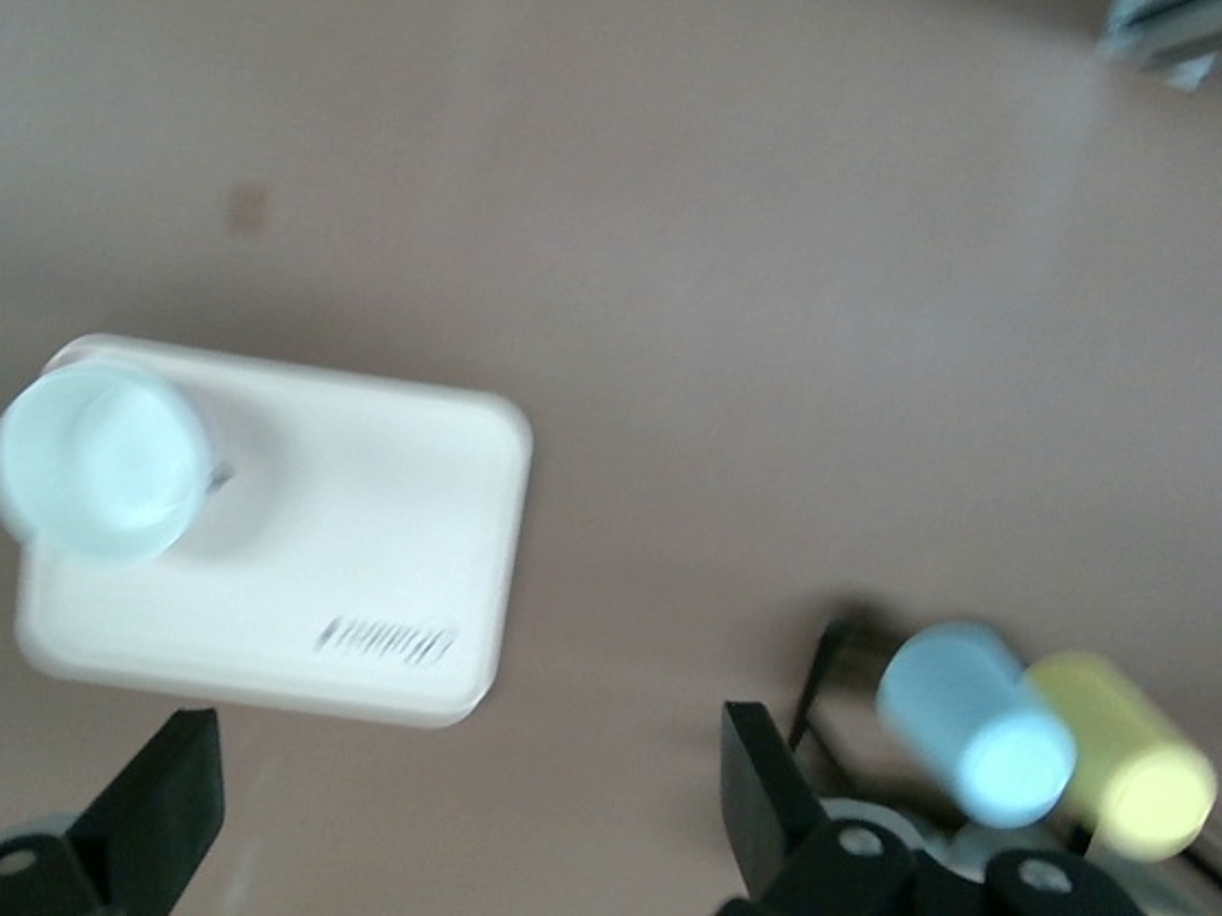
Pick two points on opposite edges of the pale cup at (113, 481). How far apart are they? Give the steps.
Actual size ≈ 12.0 cm
Edge pixels: (24, 391), (173, 541)
Apparent size = √((173 − 24)² + (541 − 391)²) = 211 px
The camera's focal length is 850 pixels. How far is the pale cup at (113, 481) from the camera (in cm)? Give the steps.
Distance from the camera = focal length × actual size / apparent size = 850 × 12.0 / 211 = 48.3 cm
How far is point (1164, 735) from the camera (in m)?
0.449
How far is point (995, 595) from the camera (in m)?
0.585
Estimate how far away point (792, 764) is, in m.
0.126
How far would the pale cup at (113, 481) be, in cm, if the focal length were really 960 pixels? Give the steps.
Distance from the camera = focal length × actual size / apparent size = 960 × 12.0 / 211 = 54.6 cm
